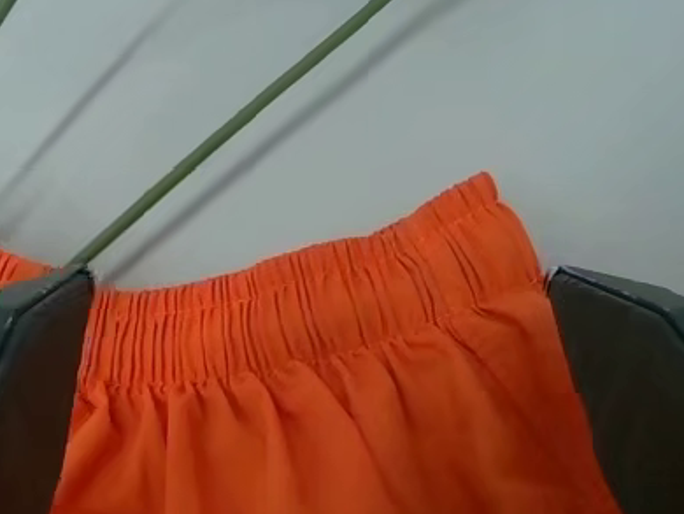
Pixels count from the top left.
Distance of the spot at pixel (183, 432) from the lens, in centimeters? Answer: I'd say 13.8 cm.
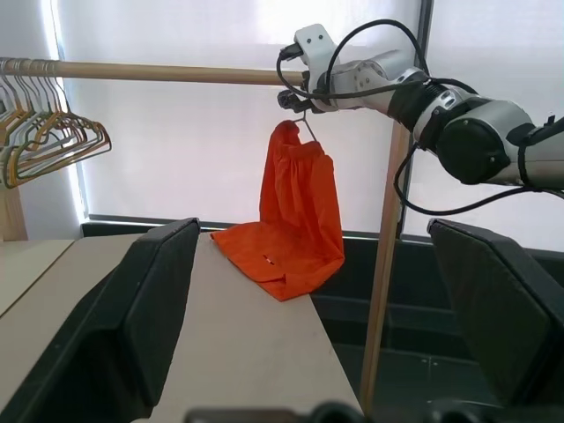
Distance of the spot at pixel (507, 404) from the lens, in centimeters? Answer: I'd say 7.1 cm.
